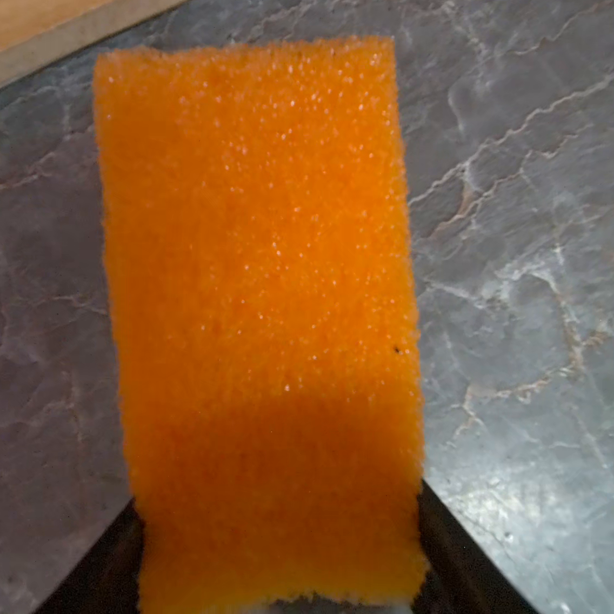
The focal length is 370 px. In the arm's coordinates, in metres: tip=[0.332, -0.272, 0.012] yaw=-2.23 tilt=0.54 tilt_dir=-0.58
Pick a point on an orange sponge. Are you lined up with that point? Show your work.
Orange sponge: pixel (257, 275)
Spot straight below the gripper: (280, 489)
Offset right in the image ≈ -0.005 m
Offset up in the image ≈ 0.052 m
Image right, in the arm's axes = (cos(yaw), sin(yaw)) = (cos(-2.23), sin(-2.23)) = (-0.612, -0.790)
Image up, in the arm's axes = (-sin(yaw), cos(yaw)) = (0.790, -0.612)
Move = offset right × image right + offset up × image up = -0.005 × (-0.612, -0.790) + 0.052 × (0.790, -0.612) = (0.044, -0.028) m
Goal = tip + move = (0.332, -0.272) + (0.044, -0.028) = (0.376, -0.300) m
Distance to move = √(0.044² + (-0.028)²) = 0.052 m
Lined up (within 0.02 m)? 0.052 ≥ 0.02, so no
